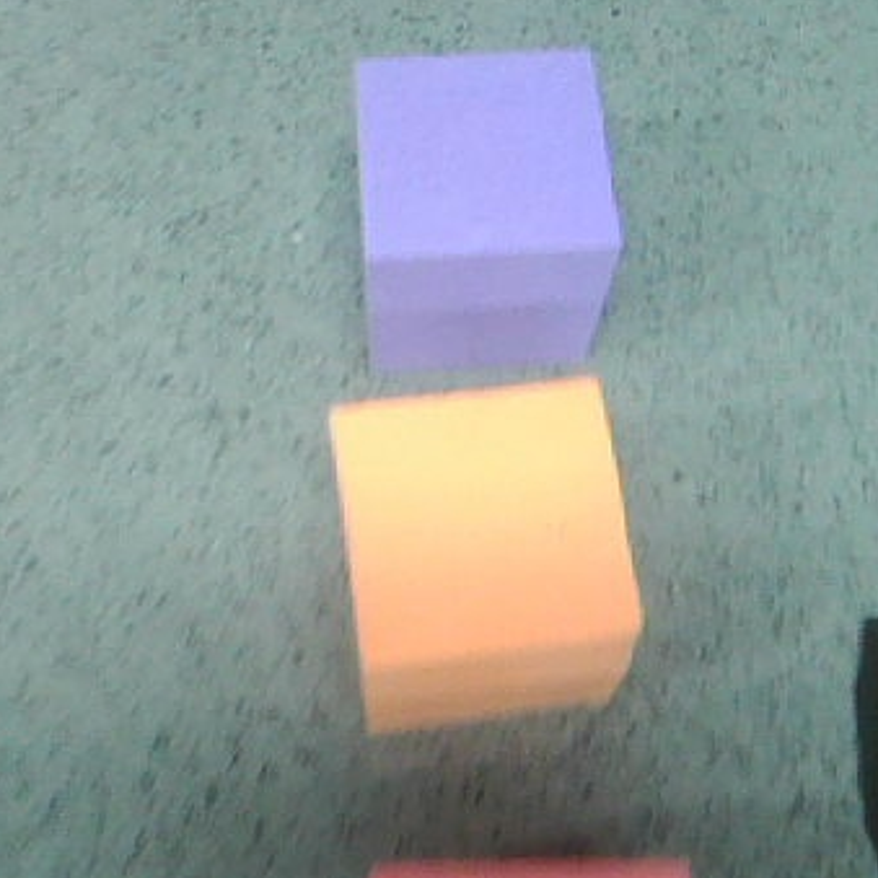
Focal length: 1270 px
(1) Hey, how would you shift the matte orange cube seen at (485, 508) so it ends up where the purple cube seen at (490, 221) is? Use the camera's left/right, up/down and forward/back.
(a) right by 0.00 m; down by 0.07 m; forward by 0.03 m
(b) right by 0.00 m; up by 0.07 m; forward by 0.03 m
Solution: (b) right by 0.00 m; up by 0.07 m; forward by 0.03 m
(2) For grasp planning: is the width of the purple cube seen at (490, 221) less than 0.1 m?
(a) Yes
(b) No
Solution: (a) Yes
(3) Can you tell me if the matte orange cube seen at (485, 508) is too wide for a gripper that opens to 0.08 m?
(a) No
(b) Yes
Solution: (a) No
